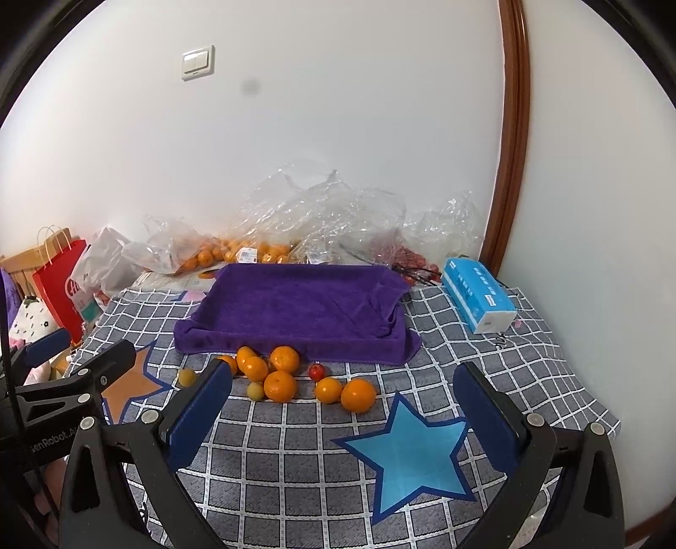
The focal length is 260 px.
How far is the surface at (486, 220) from the surface at (433, 378)?
a) 181.6 centimeters b) 29.3 centimeters c) 53.8 centimeters d) 98.9 centimeters
Answer: c) 53.8 centimeters
Roughly how far is the surface at (252, 479) from the surface at (251, 471) in the actual scene?
Answer: 0.9 centimeters
Estimate how far from the lens the surface at (486, 220) is.
a) 30.0 centimeters b) 65.1 centimeters
Answer: b) 65.1 centimeters
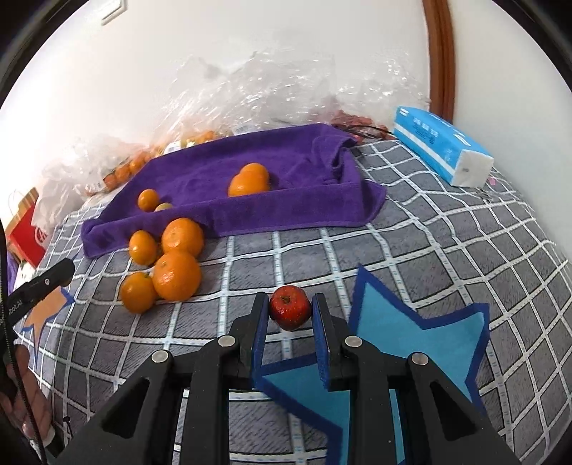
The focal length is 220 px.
How far is the surface at (444, 191) from the surface at (312, 62)?
a) 26.0 centimeters b) 41.9 centimeters
Answer: a) 26.0 centimeters
Roughly how far is the surface at (325, 235) from the surface at (291, 250) in the actual scene?
a) 3.2 centimeters b) 6.8 centimeters c) 14.5 centimeters d) 1.5 centimeters
Answer: a) 3.2 centimeters
Estimate how far from the lens the surface at (312, 62) is.
a) 24.7 centimeters b) 13.9 centimeters c) 7.8 centimeters
Answer: a) 24.7 centimeters
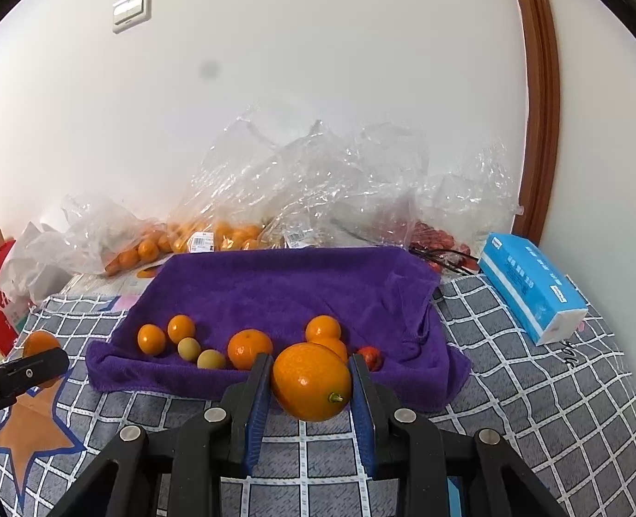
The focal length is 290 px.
How far is the surface at (470, 382) from the surface at (88, 393)?
a) 38.6 centimeters b) 63.1 centimeters
Answer: a) 38.6 centimeters
Roughly how far is the surface at (93, 219) from the surface at (358, 319) in the actual scene?
a) 40.5 centimeters b) 112.3 centimeters c) 67.4 centimeters d) 24.3 centimeters
Answer: a) 40.5 centimeters
Estimate how far from the lens the surface at (509, 272) is.
a) 29.6 centimeters b) 50.7 centimeters
Answer: a) 29.6 centimeters
